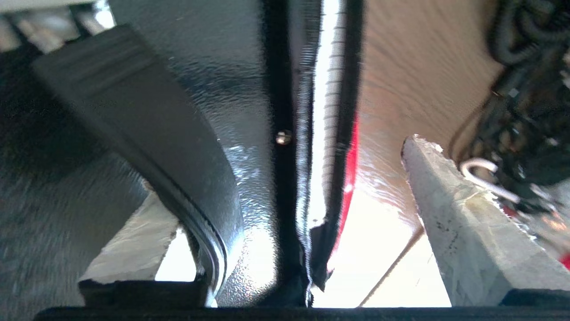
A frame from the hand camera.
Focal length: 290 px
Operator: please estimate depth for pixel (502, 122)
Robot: 54.0 centimetres
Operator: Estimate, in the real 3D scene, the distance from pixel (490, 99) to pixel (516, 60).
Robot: 7.1 centimetres
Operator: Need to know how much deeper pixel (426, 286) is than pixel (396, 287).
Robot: 10.6 centimetres
